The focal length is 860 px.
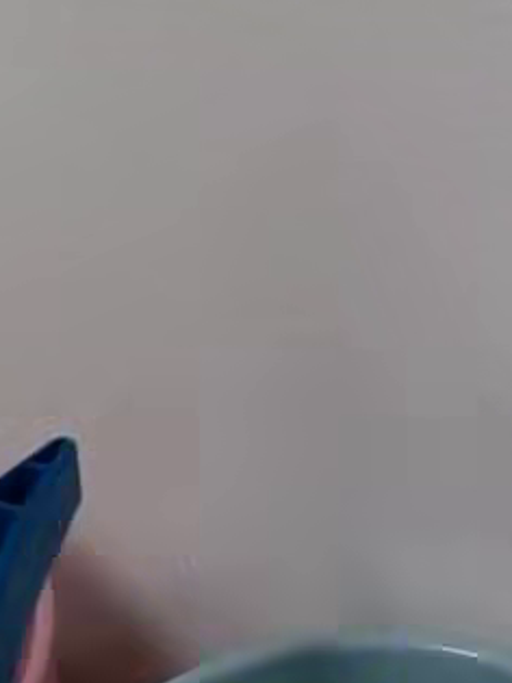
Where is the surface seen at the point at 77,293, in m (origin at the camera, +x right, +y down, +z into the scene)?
(-0.051, -0.014, 0.245)

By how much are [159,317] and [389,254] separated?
0.071 meters

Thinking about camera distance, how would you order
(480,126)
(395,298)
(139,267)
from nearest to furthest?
(480,126), (395,298), (139,267)

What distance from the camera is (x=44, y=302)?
253mm

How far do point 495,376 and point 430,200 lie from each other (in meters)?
0.044

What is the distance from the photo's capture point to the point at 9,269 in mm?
254

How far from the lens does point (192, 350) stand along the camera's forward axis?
23.4cm

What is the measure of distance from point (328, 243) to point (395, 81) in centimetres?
4.3

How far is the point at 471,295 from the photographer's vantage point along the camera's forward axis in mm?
188

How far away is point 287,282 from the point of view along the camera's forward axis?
0.209 metres

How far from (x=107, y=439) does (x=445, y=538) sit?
10.5 centimetres

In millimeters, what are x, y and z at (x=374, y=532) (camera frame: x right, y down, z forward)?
(31, 49, 233)

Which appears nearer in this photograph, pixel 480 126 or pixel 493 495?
pixel 480 126

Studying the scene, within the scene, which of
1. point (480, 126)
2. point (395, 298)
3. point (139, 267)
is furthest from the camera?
point (139, 267)

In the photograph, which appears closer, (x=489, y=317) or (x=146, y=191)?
(x=489, y=317)

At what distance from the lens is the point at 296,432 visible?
23.0 cm

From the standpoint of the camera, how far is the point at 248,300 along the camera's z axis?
0.714ft

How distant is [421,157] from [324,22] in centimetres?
3.6

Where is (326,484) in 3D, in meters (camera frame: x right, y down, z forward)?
(0.019, 0.037, 0.234)

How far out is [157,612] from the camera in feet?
0.968

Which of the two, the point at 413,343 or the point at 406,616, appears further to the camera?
the point at 406,616

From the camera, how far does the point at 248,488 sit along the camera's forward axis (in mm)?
248

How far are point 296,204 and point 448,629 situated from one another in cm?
12.2
